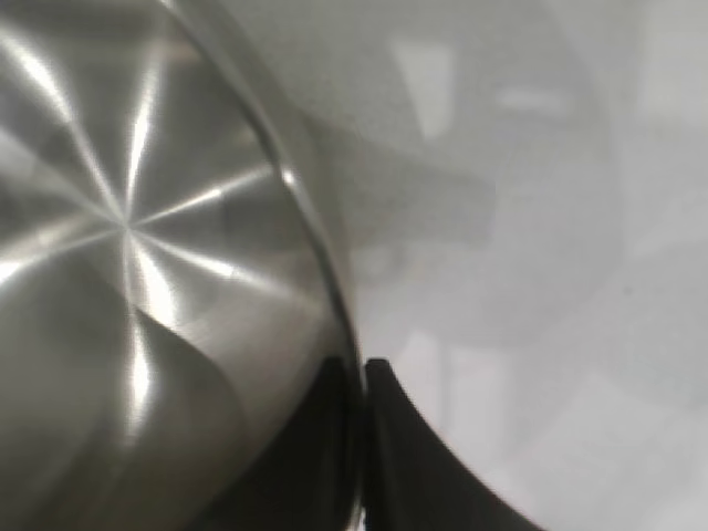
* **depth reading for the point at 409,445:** 8.7 cm
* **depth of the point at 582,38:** 17.6 cm
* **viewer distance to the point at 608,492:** 22.5 cm
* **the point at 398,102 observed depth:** 19.7 cm
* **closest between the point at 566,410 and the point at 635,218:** The point at 635,218
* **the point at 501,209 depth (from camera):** 20.0 cm
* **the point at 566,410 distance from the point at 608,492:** 3.9 cm
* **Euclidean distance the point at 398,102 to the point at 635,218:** 8.8 cm
